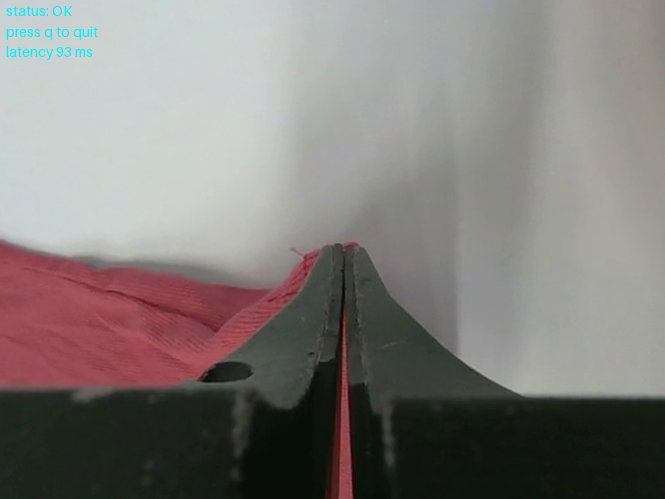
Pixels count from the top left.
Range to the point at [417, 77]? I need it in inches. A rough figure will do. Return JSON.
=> {"estimate_in": 9}
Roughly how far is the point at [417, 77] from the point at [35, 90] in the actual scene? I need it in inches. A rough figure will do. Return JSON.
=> {"estimate_in": 9}
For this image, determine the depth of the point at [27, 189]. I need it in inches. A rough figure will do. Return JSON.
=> {"estimate_in": 12}
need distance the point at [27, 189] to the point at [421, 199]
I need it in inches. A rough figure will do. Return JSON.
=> {"estimate_in": 9}
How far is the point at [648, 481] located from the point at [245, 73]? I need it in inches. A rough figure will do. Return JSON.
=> {"estimate_in": 10}
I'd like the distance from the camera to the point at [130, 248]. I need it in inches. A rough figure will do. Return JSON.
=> {"estimate_in": 11}
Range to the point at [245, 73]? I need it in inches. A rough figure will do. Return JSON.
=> {"estimate_in": 10}
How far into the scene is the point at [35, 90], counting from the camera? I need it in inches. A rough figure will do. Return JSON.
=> {"estimate_in": 12}
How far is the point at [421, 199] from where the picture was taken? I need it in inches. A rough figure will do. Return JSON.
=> {"estimate_in": 9}
